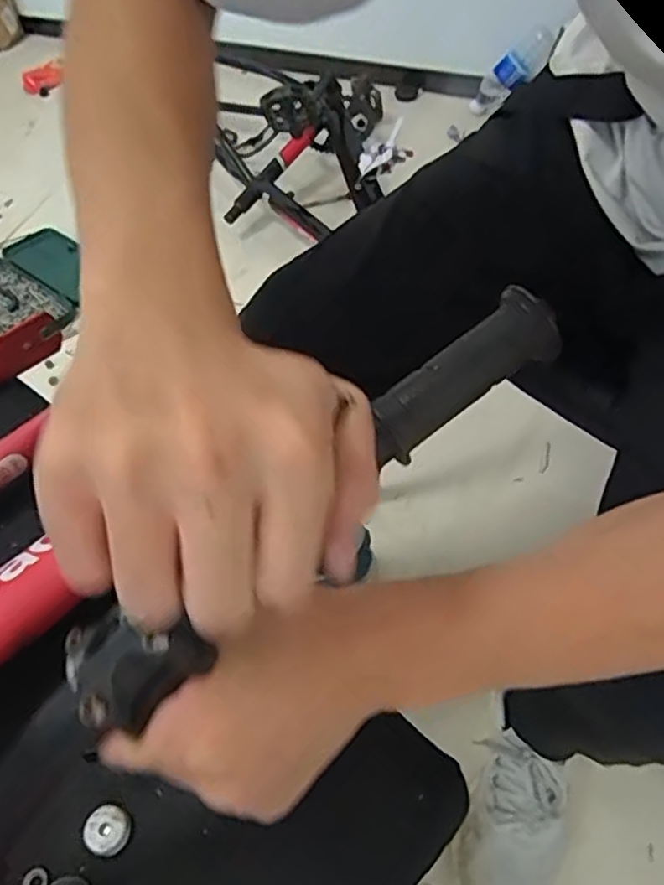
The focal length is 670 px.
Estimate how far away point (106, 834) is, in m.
0.33
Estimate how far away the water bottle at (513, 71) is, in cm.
143.9
